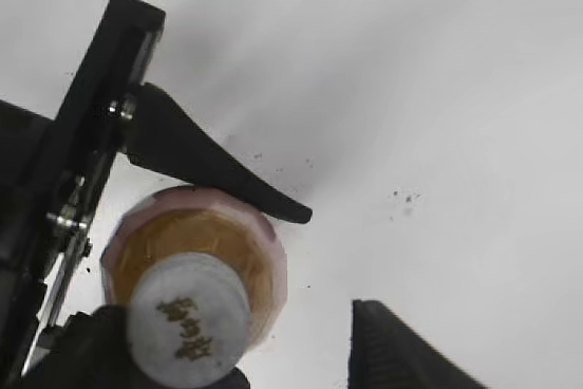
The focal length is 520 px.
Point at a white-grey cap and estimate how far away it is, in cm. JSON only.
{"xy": [189, 312], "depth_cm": 11.2}
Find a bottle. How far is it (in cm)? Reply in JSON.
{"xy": [194, 261], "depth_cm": 11.7}
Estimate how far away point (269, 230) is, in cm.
17.7
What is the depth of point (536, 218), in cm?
33.7
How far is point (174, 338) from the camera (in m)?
0.113
